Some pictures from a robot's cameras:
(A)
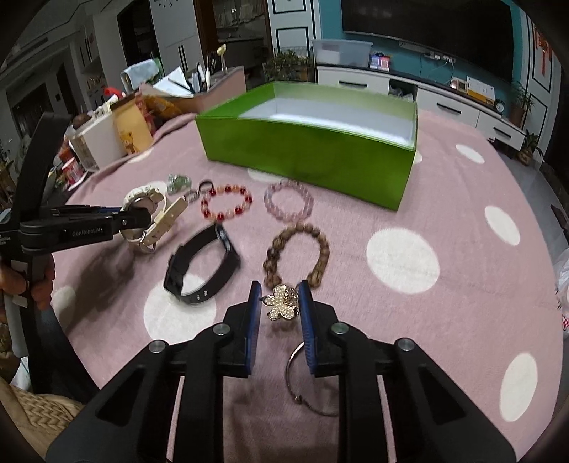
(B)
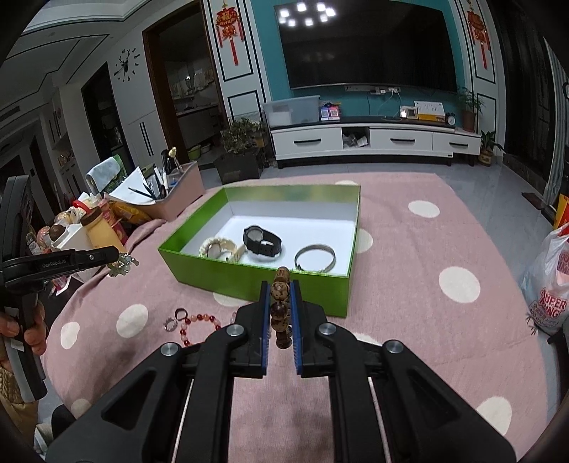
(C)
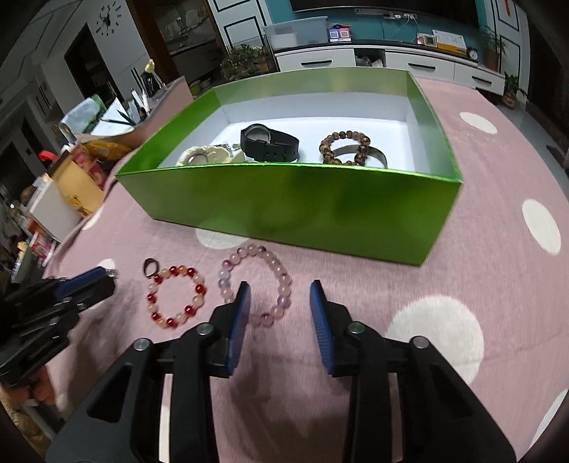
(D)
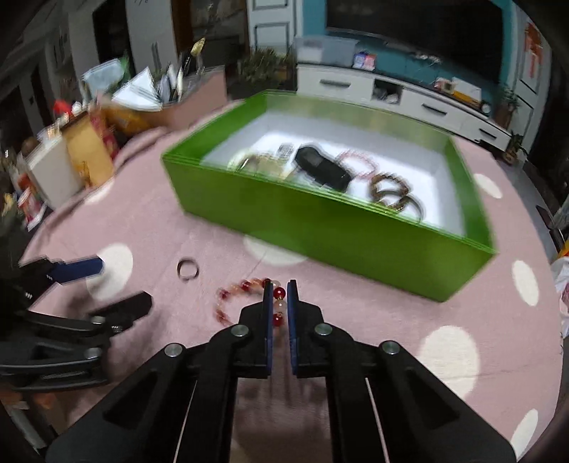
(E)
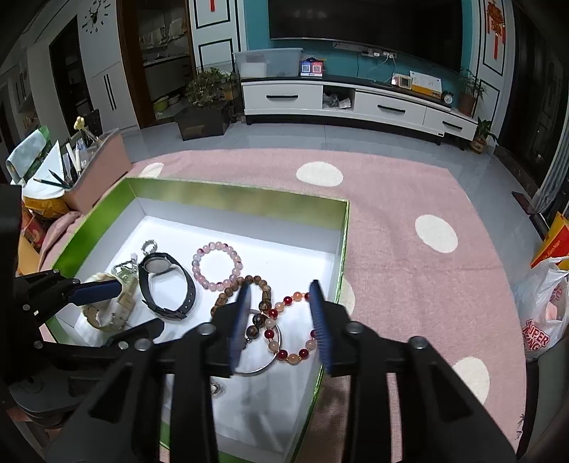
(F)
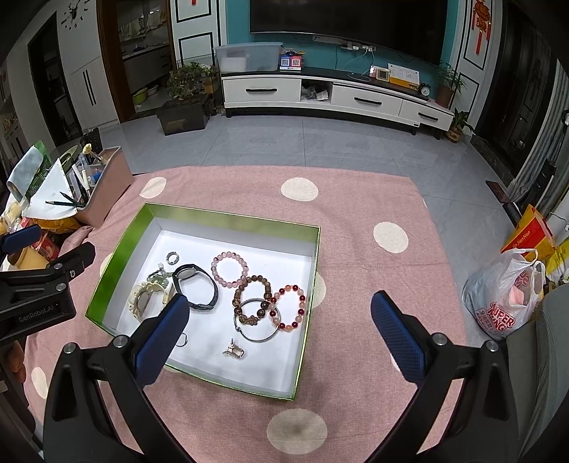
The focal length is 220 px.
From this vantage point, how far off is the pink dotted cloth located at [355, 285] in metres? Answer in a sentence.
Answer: I'd estimate 0.303 m.
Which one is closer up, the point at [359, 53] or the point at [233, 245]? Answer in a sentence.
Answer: The point at [233, 245] sits closer.
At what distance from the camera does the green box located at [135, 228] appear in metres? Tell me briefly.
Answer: Estimated at 0.285 m.
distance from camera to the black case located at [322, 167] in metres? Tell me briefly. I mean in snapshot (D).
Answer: Estimated at 0.208 m.
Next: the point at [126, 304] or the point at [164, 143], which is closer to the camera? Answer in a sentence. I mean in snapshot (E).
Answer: I'd say the point at [126, 304].
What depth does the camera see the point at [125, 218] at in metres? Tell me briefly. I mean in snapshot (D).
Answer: Roughly 0.223 m.
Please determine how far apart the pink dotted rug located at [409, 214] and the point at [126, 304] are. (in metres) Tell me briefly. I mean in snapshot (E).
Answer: Approximately 0.360 m.
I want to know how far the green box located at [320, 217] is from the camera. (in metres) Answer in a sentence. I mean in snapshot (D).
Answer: I'd say 0.138 m.
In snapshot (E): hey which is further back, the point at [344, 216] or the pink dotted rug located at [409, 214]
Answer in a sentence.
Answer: The pink dotted rug located at [409, 214] is the farther one.
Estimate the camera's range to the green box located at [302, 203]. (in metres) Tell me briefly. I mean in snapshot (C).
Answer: About 0.115 m from the camera.
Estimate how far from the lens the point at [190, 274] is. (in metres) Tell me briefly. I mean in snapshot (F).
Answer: Roughly 0.294 m from the viewpoint.
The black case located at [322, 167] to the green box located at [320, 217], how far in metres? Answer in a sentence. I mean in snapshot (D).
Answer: That's roughly 0.089 m.
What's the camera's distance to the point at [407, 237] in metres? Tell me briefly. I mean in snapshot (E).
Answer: Close to 0.238 m.
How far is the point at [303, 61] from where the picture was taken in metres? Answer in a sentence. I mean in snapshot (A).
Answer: The point at [303, 61] sits about 1.516 m away.
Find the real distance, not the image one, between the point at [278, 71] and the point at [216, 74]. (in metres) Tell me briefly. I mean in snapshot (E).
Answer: Around 0.524 m.
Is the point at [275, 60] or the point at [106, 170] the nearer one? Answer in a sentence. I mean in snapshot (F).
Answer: It looks like the point at [106, 170] is nearer.
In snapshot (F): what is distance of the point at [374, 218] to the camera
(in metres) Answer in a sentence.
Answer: Its depth is about 0.384 m.
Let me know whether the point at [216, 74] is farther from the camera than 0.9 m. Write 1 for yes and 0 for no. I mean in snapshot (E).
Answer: 1
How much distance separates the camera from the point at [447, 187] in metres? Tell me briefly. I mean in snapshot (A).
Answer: Maybe 0.226 m.
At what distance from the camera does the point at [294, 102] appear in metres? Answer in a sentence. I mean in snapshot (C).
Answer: I'd say 0.258 m.
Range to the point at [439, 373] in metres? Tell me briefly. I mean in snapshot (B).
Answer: Roughly 0.146 m.
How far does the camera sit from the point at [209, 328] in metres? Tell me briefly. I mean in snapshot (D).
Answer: Around 0.144 m.
